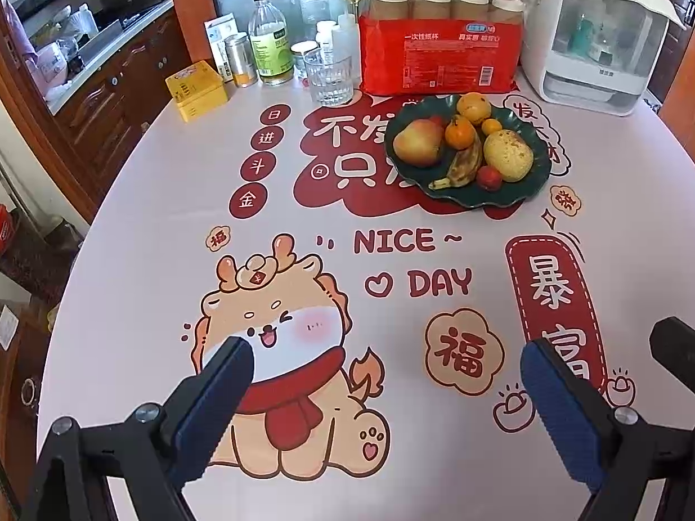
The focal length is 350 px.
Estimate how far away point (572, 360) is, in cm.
31.1
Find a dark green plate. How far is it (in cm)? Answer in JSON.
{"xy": [470, 196], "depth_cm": 41.5}
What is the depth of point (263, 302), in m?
0.358
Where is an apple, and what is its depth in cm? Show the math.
Pixel: (417, 145)
Endpoints: (394, 137), (441, 146)
Span in pixels = √((441 - 394)² + (146 - 137)²) = 48 px
True span ≈ 6.0 cm
Distance = focal length × true span / span in pixels = 350 × 6.0 / 48 = 43.8 cm
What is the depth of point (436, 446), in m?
0.274
